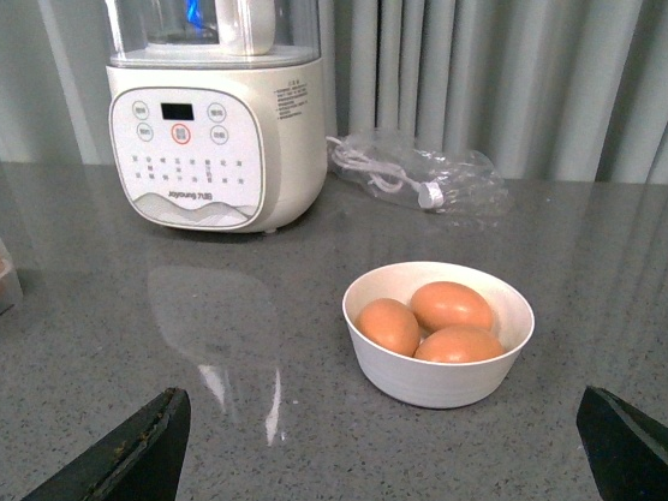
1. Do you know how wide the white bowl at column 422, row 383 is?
About 0.11 m
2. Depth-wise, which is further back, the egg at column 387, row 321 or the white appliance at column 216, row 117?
The white appliance
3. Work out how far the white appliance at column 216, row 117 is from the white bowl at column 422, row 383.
About 0.29 m
